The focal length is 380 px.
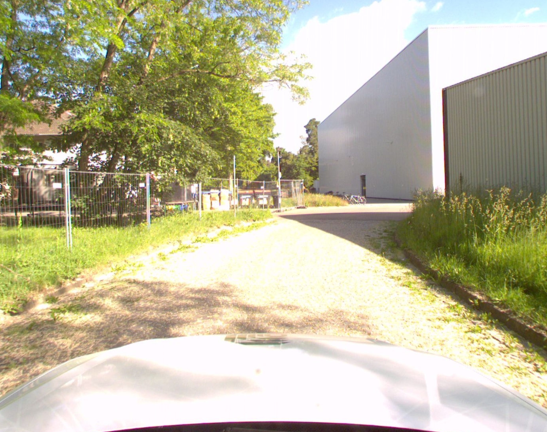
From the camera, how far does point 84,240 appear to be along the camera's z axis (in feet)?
28.6

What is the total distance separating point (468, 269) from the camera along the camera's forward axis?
6.23 metres

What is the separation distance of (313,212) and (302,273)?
1577 cm

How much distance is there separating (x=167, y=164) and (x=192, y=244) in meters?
2.88

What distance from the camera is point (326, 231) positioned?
42.7 ft

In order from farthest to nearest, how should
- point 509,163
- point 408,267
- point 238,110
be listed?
point 238,110 > point 509,163 > point 408,267

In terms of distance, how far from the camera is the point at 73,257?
278 inches

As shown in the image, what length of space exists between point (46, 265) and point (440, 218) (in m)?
8.06

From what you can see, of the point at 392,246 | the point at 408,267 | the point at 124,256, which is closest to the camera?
the point at 408,267

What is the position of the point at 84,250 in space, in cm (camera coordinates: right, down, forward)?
(-382, 67, 754)

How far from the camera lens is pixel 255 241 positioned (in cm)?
1099

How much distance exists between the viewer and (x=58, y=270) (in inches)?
248

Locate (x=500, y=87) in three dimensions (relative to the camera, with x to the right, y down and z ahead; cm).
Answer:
(784, -446, 1363)

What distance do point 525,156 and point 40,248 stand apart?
14073mm

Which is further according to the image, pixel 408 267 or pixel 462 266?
pixel 408 267

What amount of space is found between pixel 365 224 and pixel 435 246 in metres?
7.33

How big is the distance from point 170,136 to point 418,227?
7.70 m

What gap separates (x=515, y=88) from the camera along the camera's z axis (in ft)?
42.2

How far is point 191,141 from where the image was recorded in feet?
38.9

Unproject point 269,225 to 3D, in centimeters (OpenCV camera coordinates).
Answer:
(-22, 37, 1558)

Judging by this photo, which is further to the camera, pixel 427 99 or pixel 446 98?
pixel 427 99

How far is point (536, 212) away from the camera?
6.25 meters

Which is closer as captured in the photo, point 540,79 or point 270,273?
point 270,273
